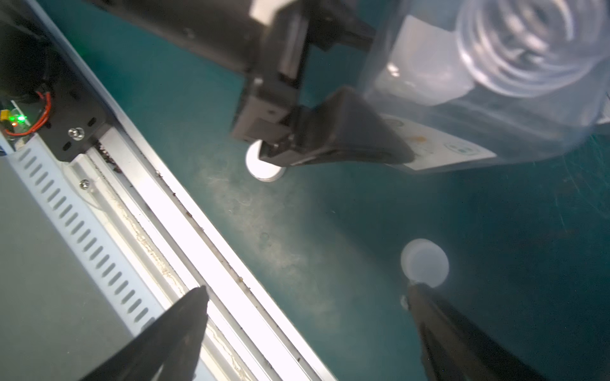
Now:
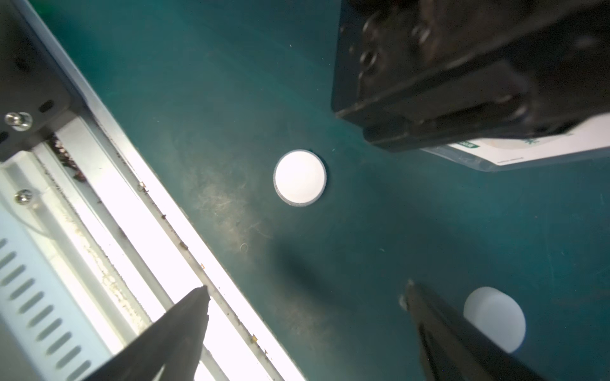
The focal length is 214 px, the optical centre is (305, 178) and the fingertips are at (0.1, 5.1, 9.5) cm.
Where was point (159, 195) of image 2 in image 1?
[170, 179]
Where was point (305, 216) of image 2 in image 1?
[274, 188]
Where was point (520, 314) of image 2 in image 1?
[444, 256]
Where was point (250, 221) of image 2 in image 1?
[232, 194]
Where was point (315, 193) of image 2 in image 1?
[276, 172]
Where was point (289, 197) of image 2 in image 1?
[258, 175]
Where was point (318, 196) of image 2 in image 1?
[280, 174]
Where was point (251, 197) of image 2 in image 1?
[232, 177]
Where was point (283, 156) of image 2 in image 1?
[251, 144]
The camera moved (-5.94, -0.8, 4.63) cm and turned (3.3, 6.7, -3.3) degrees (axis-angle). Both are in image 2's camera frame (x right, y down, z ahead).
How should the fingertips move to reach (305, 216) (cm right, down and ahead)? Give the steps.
In image 1: (274, 188)
Lens distortion: small
Without the rotation = (274, 188) rotated by (-3.3, -6.7, 3.3) degrees = (247, 198)
Disparity in x = 247 − 305 = -58 px
Pixels from centre = 247 − 305 = -58 px
Depth = (focal length × move right − pixels from centre × move ahead) ÷ disparity = (214 × (-5.94) − (-58) × 4.63) ÷ (-58) = (-1271.16 − (-268.54)) ÷ (-58) = -1002.62 ÷ (-58) = 17.3 cm
Right of the camera ≈ 0.0 cm
Down from the camera ≈ 2.8 cm
From the fingertips = (right, down, depth) − fingertips = (0.0, 2.8, 17.3) − (0.1, 5.1, 9.5) = (-0.1, -2.3, 7.8) cm
Is that point where the fingertips would close? no
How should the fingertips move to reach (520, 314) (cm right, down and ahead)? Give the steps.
In image 1: (444, 256)
Lens distortion: small
Without the rotation = (444, 256) rotated by (-3.3, -6.7, 3.3) degrees = (409, 272)
Disparity in x = 409 − 520 = -111 px
Pixels from centre = 409 − 305 = 104 px
Depth = (focal length × move right − pixels from centre × move ahead) ÷ disparity = (214 × (-5.94) − 104 × 4.63) ÷ (-111) = (-1271.16 − 481.52) ÷ (-111) = -1752.68 ÷ (-111) = 15.8 cm
Right of the camera ≈ 15.9 cm
Down from the camera ≈ 9.4 cm
From the fingertips = (right, down, depth) − fingertips = (15.9, 9.4, 15.8) − (0.1, 5.1, 9.5) = (15.8, 4.3, 6.3) cm
Is that point where the fingertips would close? no
